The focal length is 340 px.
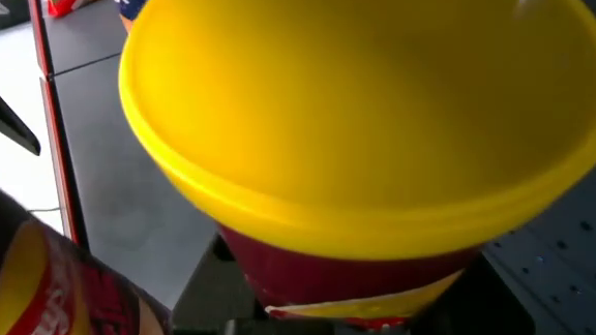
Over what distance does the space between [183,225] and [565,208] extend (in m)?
0.276

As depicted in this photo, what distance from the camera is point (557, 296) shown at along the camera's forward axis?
224 millimetres

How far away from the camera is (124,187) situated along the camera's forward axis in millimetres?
325

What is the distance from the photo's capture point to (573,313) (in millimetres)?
220

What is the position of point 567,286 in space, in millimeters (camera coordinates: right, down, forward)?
(174, 77, 216)

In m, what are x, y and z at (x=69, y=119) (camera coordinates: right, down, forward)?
(-0.261, -0.055, 0.392)

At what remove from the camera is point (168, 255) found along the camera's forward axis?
0.279m

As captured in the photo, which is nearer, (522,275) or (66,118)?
(522,275)

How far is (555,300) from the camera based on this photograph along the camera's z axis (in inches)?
8.99

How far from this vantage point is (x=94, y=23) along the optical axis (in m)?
0.538

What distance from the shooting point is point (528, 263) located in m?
0.236

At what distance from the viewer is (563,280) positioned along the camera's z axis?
217mm

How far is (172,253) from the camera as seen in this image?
0.280 metres

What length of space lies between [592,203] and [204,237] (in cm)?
26.4

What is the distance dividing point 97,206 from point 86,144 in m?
0.090

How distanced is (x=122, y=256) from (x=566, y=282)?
32.4 centimetres

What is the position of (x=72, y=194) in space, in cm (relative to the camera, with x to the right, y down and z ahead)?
(-21.5, 2.6, 32.6)

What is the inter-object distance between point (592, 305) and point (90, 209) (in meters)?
0.389

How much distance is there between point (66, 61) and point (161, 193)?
0.971 ft
